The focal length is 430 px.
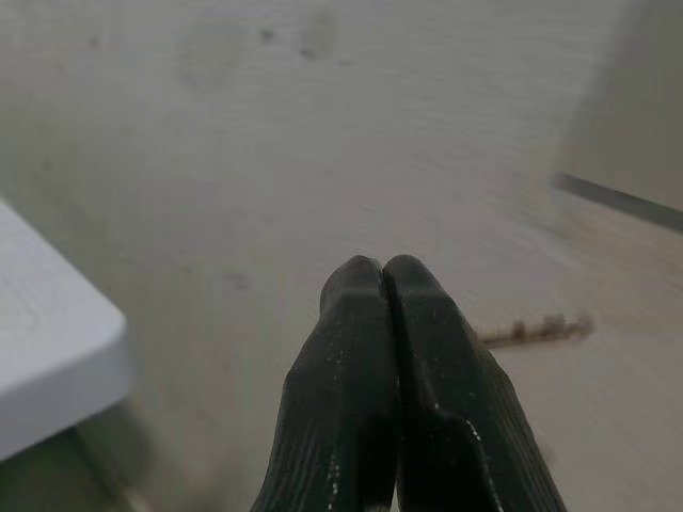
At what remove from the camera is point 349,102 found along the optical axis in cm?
25.0

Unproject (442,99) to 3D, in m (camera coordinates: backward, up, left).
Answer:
(-0.210, 0.074, -0.051)

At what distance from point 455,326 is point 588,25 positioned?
153 mm

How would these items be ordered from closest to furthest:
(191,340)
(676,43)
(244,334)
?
(676,43)
(244,334)
(191,340)

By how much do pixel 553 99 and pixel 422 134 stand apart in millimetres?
65

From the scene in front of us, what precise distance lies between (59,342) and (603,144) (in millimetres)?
264

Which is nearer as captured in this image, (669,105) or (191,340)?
(669,105)

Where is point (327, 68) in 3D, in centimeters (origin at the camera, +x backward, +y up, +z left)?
(-25.5, 10.8, 0.7)

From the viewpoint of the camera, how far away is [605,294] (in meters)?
0.18

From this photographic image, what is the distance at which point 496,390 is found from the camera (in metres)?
0.06

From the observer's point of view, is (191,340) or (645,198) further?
(191,340)

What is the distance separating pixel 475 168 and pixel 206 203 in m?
0.26

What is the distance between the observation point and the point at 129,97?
0.43 m

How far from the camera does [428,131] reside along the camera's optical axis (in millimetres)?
220

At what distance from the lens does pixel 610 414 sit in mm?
196

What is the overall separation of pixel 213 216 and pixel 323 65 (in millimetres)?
184

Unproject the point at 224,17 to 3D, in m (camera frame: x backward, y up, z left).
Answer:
(-0.303, 0.164, 0.080)

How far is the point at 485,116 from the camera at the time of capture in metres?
0.20

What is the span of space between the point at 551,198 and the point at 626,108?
0.04 m

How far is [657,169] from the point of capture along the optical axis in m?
0.16

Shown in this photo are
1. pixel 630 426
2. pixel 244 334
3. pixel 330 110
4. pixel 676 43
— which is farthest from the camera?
pixel 244 334

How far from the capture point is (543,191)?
0.620 ft

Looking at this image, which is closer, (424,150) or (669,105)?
(669,105)
